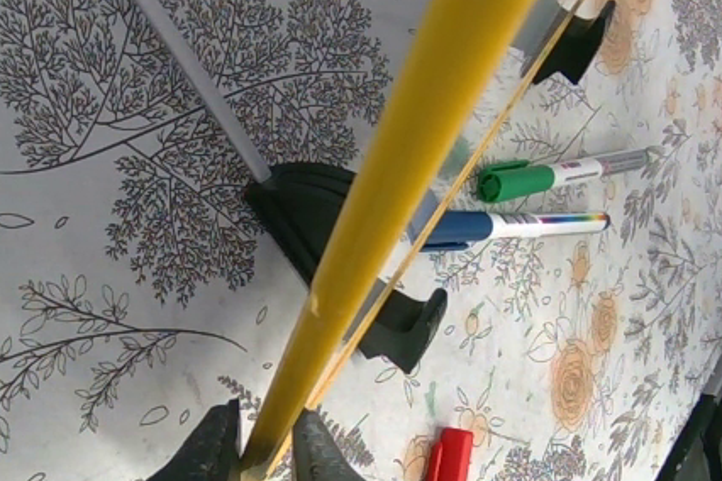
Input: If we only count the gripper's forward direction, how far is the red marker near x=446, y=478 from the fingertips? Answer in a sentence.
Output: Counting only the direction the gripper points, the red marker near x=446, y=478 is ahead of the jaw tips by 4.7 cm.
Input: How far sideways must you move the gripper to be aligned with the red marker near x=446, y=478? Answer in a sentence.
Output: To line the gripper up with the red marker near x=446, y=478, it needs to move 6.4 cm to the right.
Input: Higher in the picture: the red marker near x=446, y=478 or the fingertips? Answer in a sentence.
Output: The fingertips are higher in the picture.
